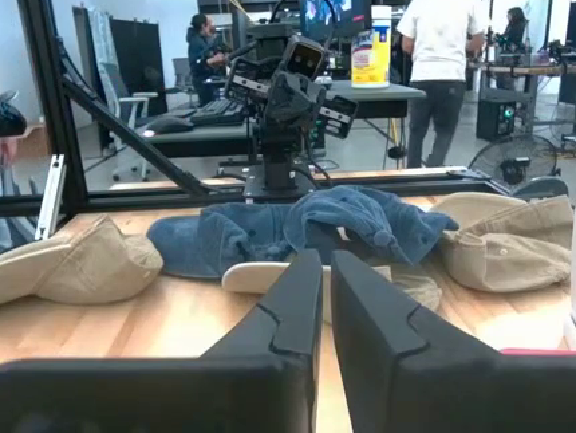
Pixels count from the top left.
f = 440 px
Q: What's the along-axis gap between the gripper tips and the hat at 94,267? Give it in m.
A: Looks like 0.300 meters.
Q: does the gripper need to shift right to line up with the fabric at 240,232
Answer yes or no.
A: no
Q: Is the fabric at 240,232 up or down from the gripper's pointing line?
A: The gripper should go down.
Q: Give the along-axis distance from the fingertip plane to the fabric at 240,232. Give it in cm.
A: Approx. 35.3 centimeters.
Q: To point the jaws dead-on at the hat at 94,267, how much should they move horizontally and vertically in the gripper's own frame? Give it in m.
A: It's 0.210 meters to the left and 0.173 meters down in the gripper's frame.
